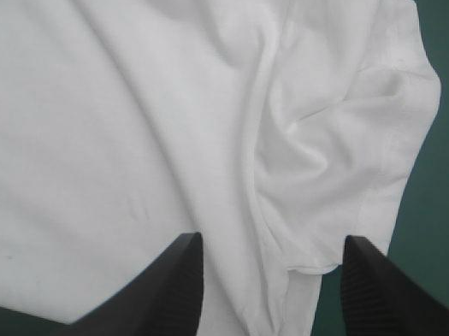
Input: Should the end effector go left or right so it's aligned with the T-shirt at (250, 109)?
Output: left
Input: How far must the jaws travel forward to reach the level of the T-shirt (cm)?
Output: roughly 15.4 cm
Input: My hand camera: how far up or down to the T-shirt from my aim (cm)?
Output: 0.6 cm up
